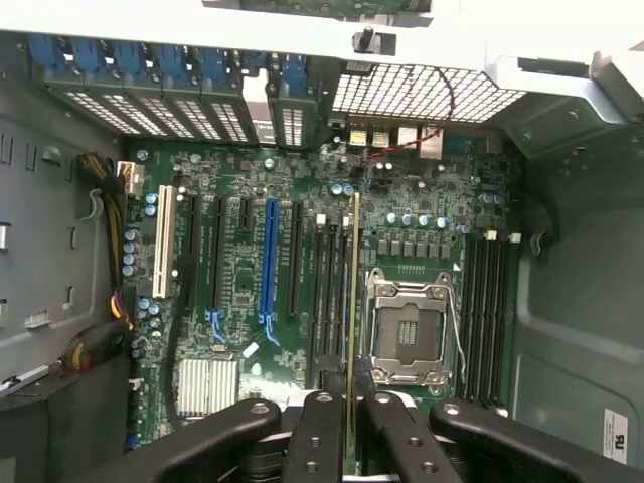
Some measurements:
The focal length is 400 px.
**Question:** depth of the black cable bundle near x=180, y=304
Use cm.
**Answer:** Somewhere near 30.3 centimetres.

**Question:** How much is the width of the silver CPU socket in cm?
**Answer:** The silver CPU socket: about 7.3 centimetres.

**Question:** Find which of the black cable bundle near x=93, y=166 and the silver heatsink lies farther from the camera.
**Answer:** The silver heatsink is deeper.

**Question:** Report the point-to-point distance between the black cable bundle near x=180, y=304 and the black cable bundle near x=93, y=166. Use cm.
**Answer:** Straight line: 11.6 centimetres.

